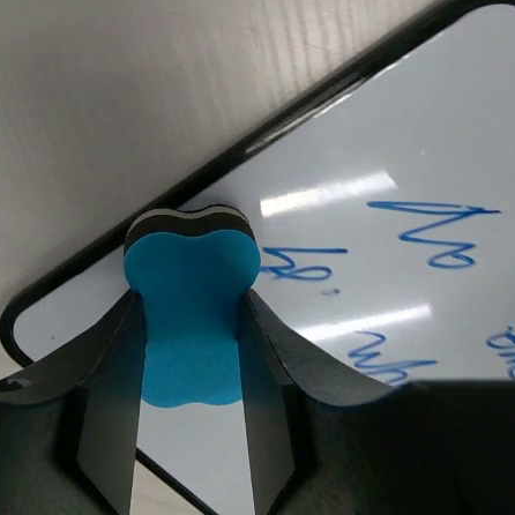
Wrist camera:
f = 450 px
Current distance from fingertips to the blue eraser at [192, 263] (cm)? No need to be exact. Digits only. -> 2
